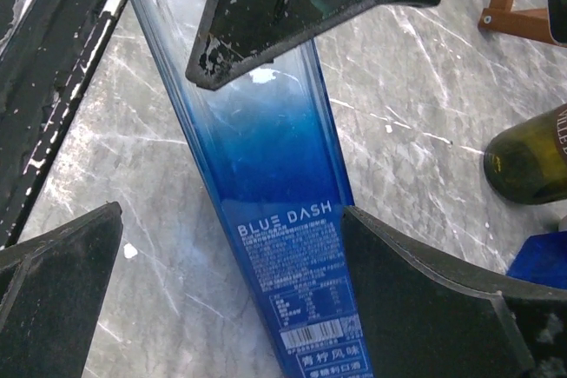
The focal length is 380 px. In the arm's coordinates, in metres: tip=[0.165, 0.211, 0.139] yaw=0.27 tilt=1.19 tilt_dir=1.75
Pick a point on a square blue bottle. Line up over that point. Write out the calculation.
Square blue bottle: pixel (258, 124)
Where the gripper would land: (221, 223)
Gap right in the picture ≈ 0.010 m
Gap up in the picture ≈ 0.037 m
Picture right, in the arm's axes = (cos(yaw), sin(yaw)) = (cos(0.27), sin(0.27)) = (0.964, 0.267)
Picture up, in the arm's axes = (-sin(yaw), cos(yaw)) = (-0.267, 0.964)
Move = gap right * picture right + gap up * picture up = 0.010 * (0.964, 0.267) + 0.037 * (-0.267, 0.964) = (0.000, 0.038) m
Goal = tip + move = (0.165, 0.211) + (0.000, 0.038) = (0.165, 0.249) m
Distance to move = sqrt(0.000^2 + 0.038^2) = 0.038 m
Lined up to begin with (within 0.02 m)? 0.038 >= 0.02, so no
